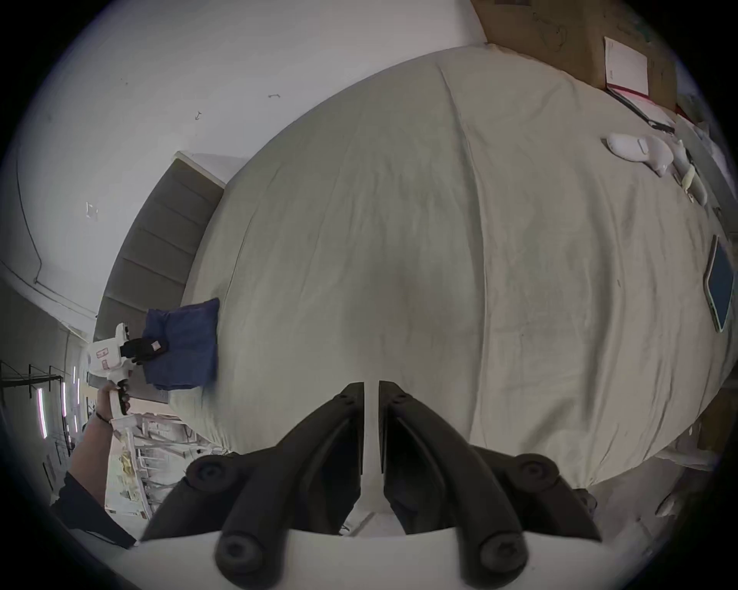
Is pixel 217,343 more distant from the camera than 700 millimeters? No.
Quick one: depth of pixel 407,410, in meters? 0.079 meters.
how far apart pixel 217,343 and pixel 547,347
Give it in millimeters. 522 millimeters.
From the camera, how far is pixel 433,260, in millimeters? 208 millimeters.
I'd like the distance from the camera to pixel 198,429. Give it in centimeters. 34.6 centimeters.
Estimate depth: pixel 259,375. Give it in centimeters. 28.1 centimeters.
